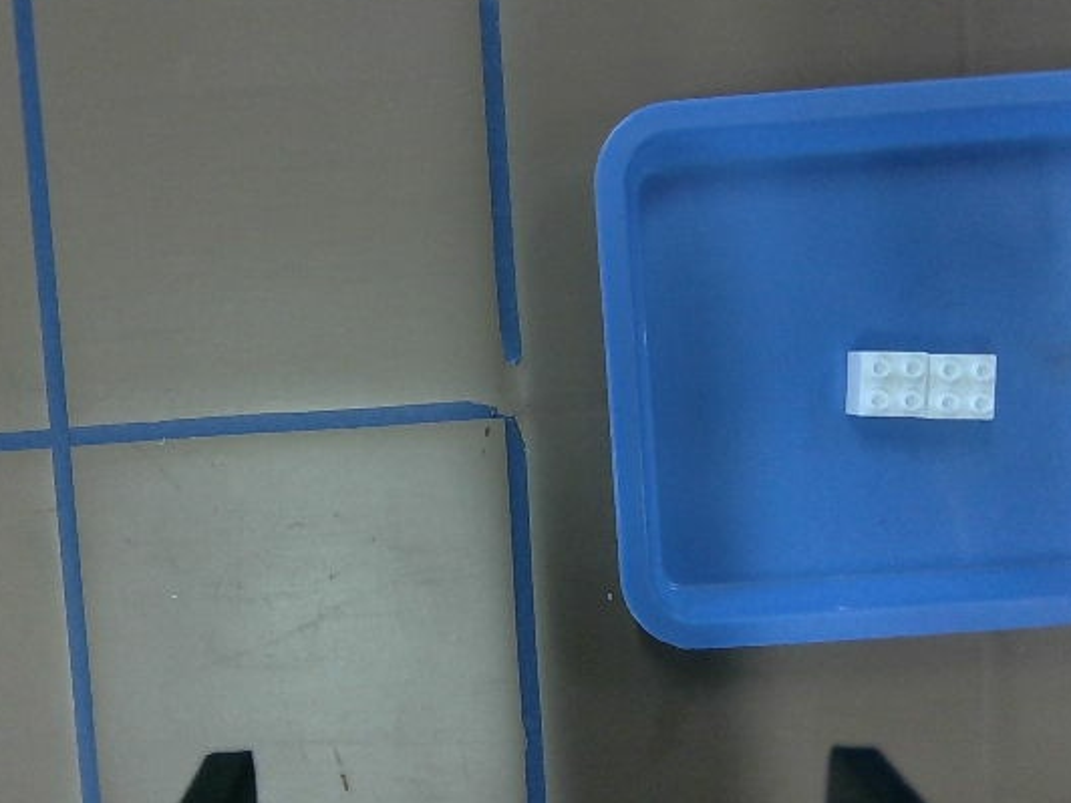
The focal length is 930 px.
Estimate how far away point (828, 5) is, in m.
0.47
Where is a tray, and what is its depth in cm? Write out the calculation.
Pixel: (792, 540)
Opposite edges: (850, 87), (886, 637)
Span in the image = √((886 − 850)² + (637 − 87)²) = 551 px
Real span ≈ 26.6 cm
Depth = focal length × real span / span in the image = 930 × 26.6 / 551 = 44.9 cm
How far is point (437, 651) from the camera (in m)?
0.50
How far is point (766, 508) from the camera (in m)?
0.49
